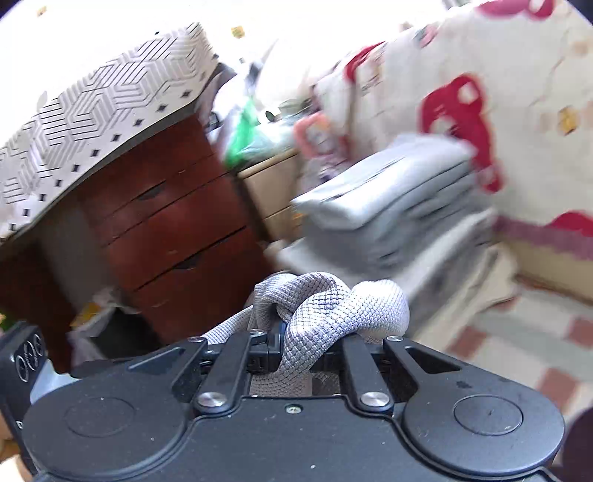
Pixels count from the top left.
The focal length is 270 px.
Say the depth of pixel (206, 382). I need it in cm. Somewhere near 6.3 cm.
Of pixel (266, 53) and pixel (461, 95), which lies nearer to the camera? Going with pixel (461, 95).
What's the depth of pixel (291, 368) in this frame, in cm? I'd say 9.5 cm.
